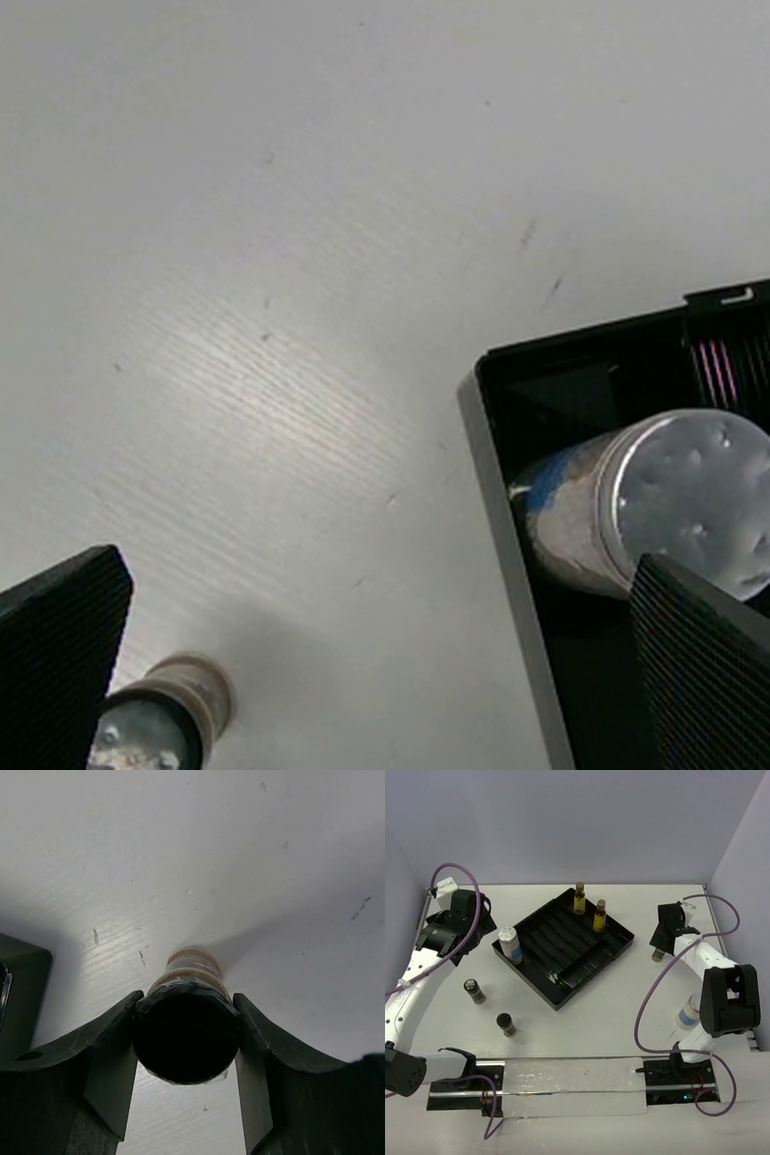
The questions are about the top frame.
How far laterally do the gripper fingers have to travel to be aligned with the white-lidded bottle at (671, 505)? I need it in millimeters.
right: 78 mm

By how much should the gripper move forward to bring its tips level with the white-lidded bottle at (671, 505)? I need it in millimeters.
roughly 72 mm

